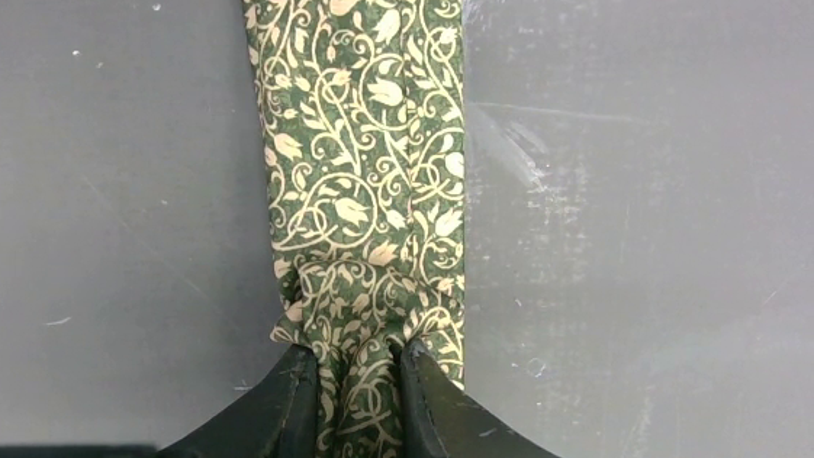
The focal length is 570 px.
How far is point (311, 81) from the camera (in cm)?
13.4
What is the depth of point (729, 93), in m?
0.137
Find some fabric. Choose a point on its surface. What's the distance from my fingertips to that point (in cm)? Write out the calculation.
Where the fingertips would meet: at (360, 350), depth: about 14.9 cm
Fabric: at (354, 9), depth: about 13.0 cm
Ahead = object depth - fingertip depth = 13.0 - 14.9 = -1.9 cm
Right of the fingertips: about -0.2 cm
Down from the fingertips: about -8.1 cm
Straight-line distance = sqrt(ahead^2 + right^2 + down^2) = sqrt((-1.9)^2 + (-0.2)^2 + (-8.1)^2) = 8.3 cm
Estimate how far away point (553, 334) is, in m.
0.153
